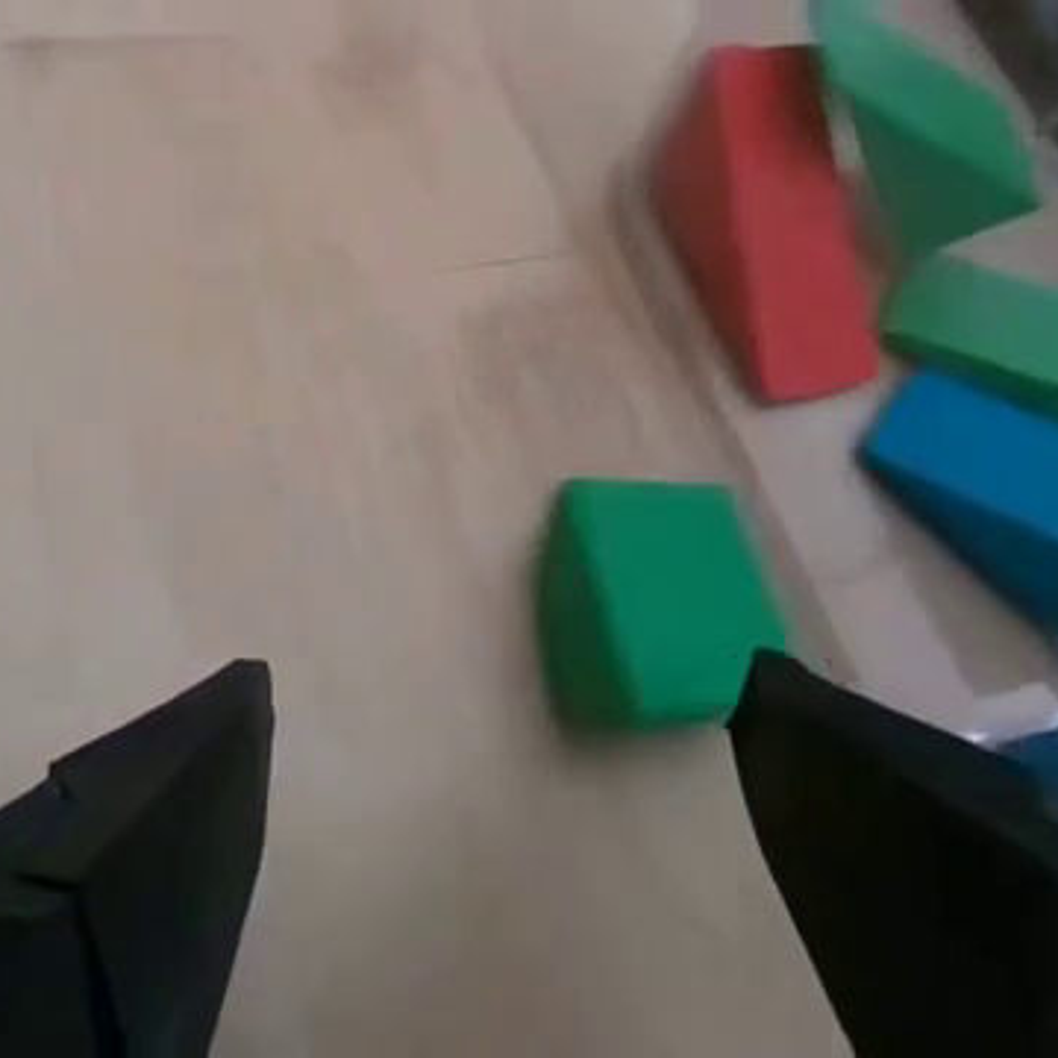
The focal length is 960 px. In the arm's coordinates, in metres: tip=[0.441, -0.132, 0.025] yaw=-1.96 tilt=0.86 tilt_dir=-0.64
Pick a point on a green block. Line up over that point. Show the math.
Green block: pixel (650, 601)
Where the gripper would land: (429, 760)
Offset right in the picture ≈ 0.027 m
Offset up in the picture ≈ 0.020 m
Picture right, in the arm's axes = (cos(yaw), sin(yaw)) = (cos(-1.96), sin(-1.96)) = (-0.379, -0.925)
Picture up, in the arm's axes = (-sin(yaw), cos(yaw)) = (0.925, -0.379)
Move = offset right · picture right + offset up · picture up = 0.027 · (-0.379, -0.925) + 0.020 · (0.925, -0.379) = (0.008, -0.033) m
New position = tip + move = (0.441, -0.132) + (0.008, -0.033) = (0.449, -0.165) m
Distance to move = √(0.008² + (-0.033)²) = 0.034 m
Lined up before the move (within 0.02 m)? 0.034 ≥ 0.02, so no
